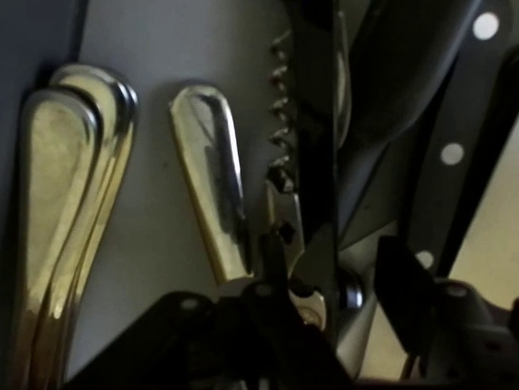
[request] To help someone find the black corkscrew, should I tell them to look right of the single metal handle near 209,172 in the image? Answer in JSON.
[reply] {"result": "yes"}
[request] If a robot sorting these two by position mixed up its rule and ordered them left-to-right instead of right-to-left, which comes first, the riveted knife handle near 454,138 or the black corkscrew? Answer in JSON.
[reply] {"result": "the black corkscrew"}
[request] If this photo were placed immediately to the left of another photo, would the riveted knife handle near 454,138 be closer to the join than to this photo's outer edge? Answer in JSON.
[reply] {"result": "yes"}
